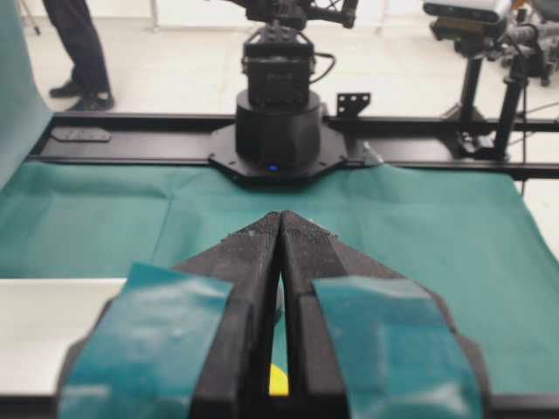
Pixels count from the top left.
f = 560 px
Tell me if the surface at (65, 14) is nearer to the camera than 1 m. No.
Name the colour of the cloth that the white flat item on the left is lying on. Green
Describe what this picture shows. A gripper with two teal-padded fingers points over a table covered in green cloth, with a white flat item on the left, a yellow object partly hidden between the fingers, a black robot base mounted on a rail at the far edge, and a person's legs in the background.
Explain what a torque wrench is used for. A torque wrench is used to tighten bolts or nuts to a specific torque.
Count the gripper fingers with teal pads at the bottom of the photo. There are two gripper fingers with teal pads.
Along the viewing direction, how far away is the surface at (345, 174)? Approximately 0.79 m.
